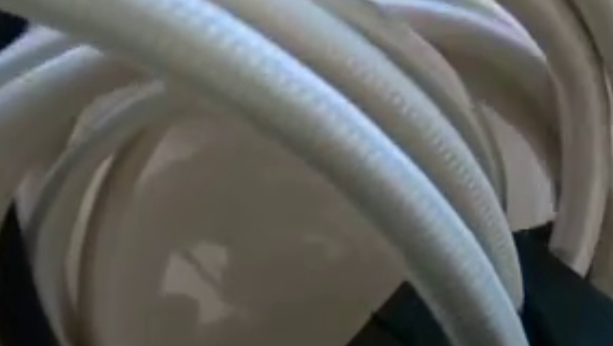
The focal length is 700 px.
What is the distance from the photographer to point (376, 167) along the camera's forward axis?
62 millimetres

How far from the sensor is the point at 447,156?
0.070 meters

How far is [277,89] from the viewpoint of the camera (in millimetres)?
60

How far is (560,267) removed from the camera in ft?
0.283

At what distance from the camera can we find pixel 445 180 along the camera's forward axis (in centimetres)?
7.0

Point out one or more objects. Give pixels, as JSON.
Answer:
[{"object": "cable", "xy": [257, 70]}]

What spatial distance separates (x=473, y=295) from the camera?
67 mm

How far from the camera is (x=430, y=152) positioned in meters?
0.069
